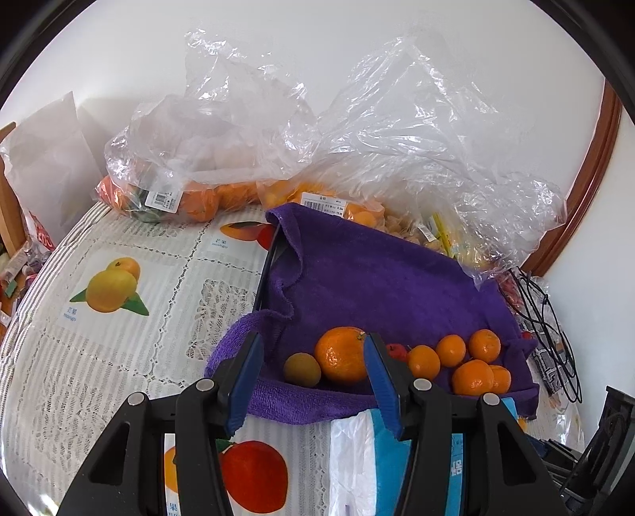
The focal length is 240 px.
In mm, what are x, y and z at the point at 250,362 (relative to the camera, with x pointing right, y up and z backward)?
(-26, -36, -94)

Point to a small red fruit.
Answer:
[398, 351]

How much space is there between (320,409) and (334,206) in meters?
0.227

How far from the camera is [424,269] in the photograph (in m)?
0.311

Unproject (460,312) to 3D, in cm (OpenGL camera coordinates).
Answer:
(19.8, -4.9, -28.5)

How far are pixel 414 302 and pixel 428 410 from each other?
22.1cm

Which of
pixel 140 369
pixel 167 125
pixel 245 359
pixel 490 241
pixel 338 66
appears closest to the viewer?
pixel 245 359

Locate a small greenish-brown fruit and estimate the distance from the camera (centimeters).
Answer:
[303,369], 15.4 centimeters

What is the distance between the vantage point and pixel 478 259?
25.0 cm

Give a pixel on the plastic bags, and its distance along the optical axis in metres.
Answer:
[246, 159], 0.172 metres

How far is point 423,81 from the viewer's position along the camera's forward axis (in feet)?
0.362

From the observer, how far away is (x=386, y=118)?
0.473ft

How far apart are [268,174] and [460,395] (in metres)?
0.247

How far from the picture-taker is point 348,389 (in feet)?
0.553

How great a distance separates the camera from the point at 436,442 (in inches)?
1.95

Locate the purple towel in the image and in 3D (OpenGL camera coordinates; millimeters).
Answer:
(389, 278), at (91, -3, -283)

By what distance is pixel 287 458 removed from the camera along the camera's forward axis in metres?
0.127

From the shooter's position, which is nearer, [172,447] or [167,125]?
[172,447]

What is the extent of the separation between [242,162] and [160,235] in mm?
128

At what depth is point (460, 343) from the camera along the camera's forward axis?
0.663 feet
